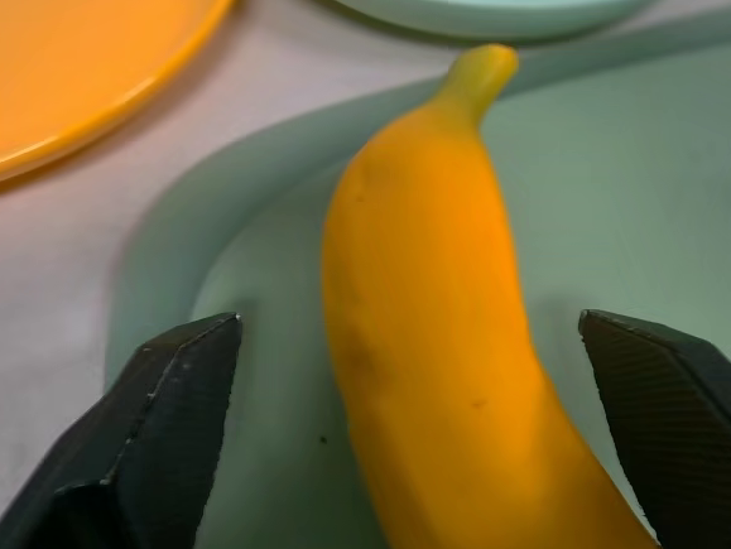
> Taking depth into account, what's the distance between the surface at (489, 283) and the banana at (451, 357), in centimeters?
Estimated: 1.6 centimeters.
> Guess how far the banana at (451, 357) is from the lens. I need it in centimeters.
Its depth is about 8.0 centimeters.
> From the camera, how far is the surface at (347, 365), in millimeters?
I'd say 87 millimeters.
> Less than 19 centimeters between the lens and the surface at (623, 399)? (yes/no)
Yes
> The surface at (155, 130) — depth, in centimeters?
Depth: 13.7 centimeters.
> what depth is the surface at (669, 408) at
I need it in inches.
Looks like 2.8 inches.
